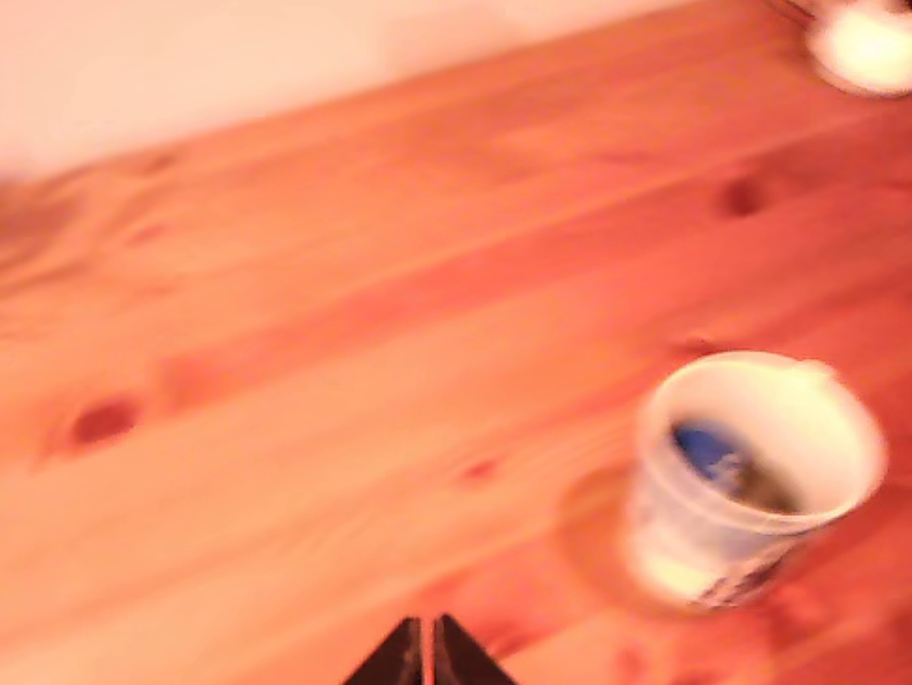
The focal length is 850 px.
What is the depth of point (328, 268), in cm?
48.9
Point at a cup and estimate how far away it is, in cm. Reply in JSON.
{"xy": [706, 550], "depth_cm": 33.0}
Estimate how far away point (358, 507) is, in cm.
39.2
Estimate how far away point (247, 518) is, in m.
0.388
